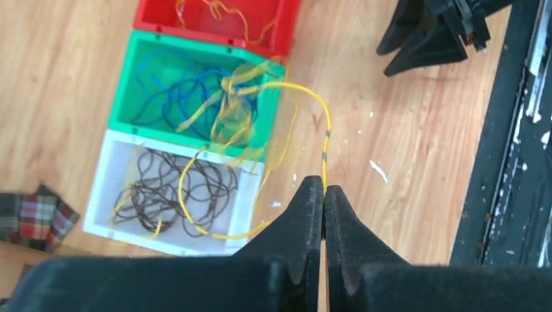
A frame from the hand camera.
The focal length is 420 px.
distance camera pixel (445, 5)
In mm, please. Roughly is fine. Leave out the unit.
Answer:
298
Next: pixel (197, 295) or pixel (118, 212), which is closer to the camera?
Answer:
pixel (197, 295)
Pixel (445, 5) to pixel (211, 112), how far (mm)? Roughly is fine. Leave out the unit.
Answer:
341
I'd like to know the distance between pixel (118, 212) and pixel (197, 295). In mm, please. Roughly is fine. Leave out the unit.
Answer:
529
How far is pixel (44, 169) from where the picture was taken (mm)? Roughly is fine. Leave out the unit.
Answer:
615
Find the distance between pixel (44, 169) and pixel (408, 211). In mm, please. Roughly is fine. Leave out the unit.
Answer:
496
